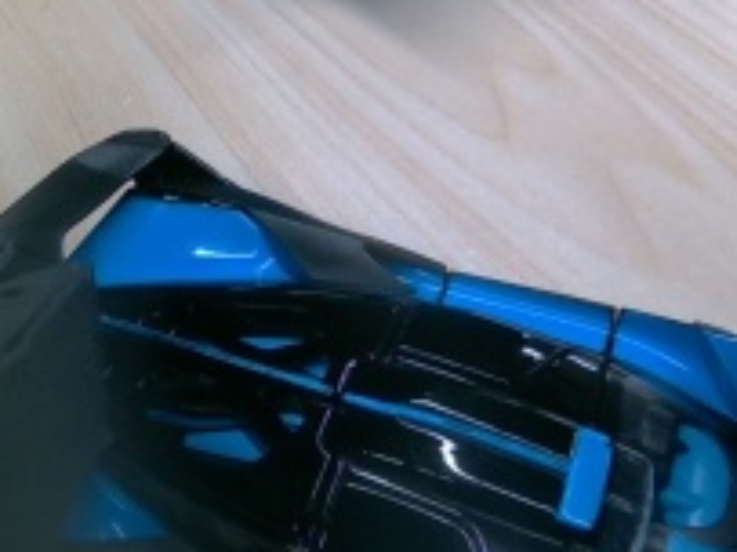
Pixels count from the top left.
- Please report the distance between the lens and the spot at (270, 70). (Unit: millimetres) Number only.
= 183
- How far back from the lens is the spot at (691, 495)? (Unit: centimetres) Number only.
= 9.4
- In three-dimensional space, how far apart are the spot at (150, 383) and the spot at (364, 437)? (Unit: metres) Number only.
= 0.031
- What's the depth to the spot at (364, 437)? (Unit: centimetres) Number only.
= 9.0
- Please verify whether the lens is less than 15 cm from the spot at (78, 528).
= Yes.
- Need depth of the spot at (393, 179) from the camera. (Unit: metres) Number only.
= 0.159
